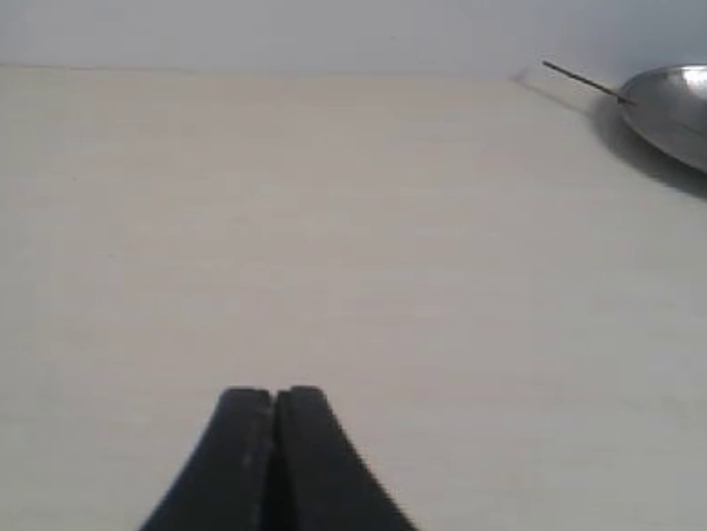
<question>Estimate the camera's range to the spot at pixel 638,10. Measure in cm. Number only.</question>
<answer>66</answer>
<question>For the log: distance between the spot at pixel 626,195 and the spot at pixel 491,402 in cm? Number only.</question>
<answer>22</answer>
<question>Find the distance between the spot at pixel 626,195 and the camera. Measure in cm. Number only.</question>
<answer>56</answer>
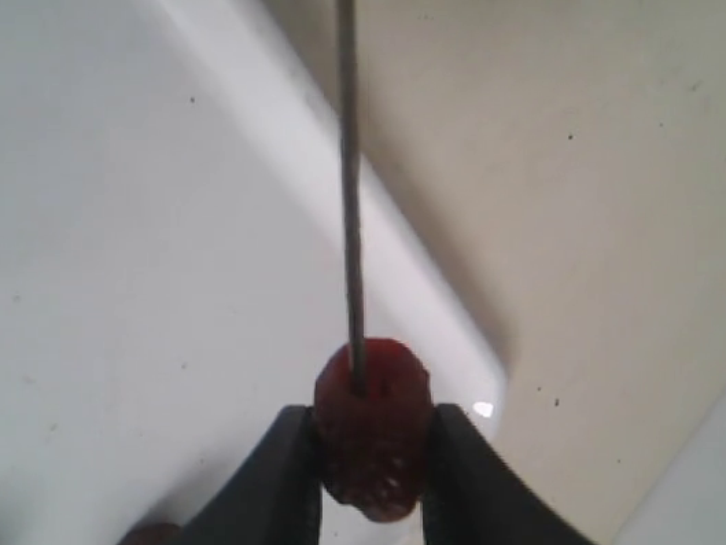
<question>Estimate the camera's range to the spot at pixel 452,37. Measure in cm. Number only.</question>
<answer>19</answer>
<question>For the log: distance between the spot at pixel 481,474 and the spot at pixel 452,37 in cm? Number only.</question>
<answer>14</answer>
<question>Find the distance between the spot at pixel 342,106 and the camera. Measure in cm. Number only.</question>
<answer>17</answer>
